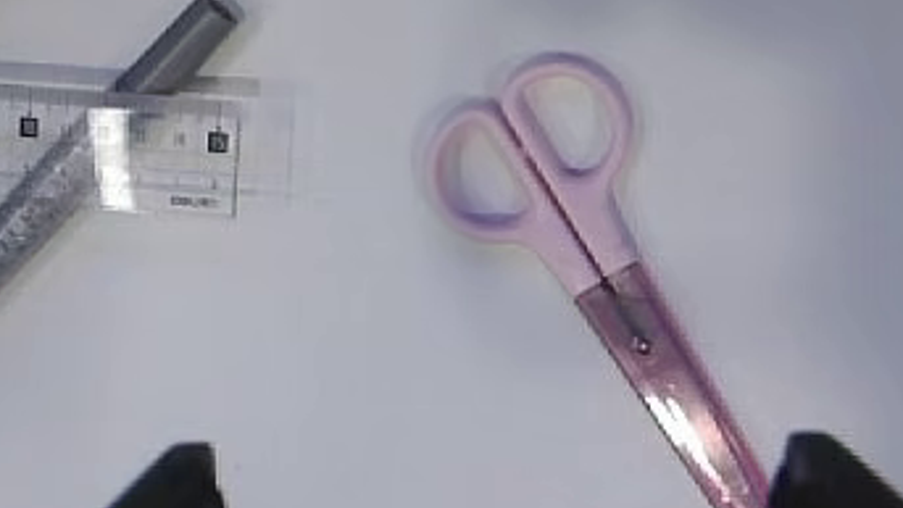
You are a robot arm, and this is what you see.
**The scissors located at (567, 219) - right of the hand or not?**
yes

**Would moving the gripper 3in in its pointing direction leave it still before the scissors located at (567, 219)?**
yes

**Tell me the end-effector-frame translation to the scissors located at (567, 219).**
right by 0.9in / down by 2.4in / forward by 7.3in

